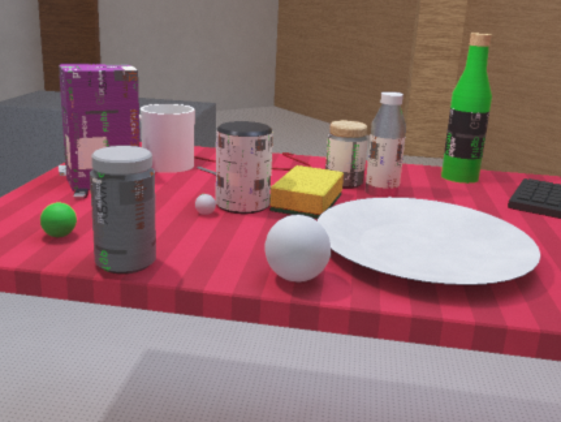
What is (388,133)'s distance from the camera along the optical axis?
832mm

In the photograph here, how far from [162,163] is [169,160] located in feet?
0.043

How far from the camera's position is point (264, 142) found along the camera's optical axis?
2.457ft

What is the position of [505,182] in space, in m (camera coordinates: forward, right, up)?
(0.965, 0.366, 0.046)

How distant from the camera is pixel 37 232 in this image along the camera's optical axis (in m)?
0.685

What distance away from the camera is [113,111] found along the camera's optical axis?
2.660 feet

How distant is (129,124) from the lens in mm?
827

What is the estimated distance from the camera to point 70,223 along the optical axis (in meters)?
0.663

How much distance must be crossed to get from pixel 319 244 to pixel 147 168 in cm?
18.4

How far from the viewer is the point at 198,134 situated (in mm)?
1917

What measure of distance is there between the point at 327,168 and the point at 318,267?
0.344 meters

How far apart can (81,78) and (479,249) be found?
552mm

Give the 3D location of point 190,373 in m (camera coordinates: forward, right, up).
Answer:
(1.492, -0.225, -0.405)

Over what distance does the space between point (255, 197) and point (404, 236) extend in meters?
0.194

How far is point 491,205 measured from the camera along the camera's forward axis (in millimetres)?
858

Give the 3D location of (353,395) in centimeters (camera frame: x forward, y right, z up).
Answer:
(144.7, 17.6, -44.3)

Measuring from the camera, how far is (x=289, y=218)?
58.8 centimetres
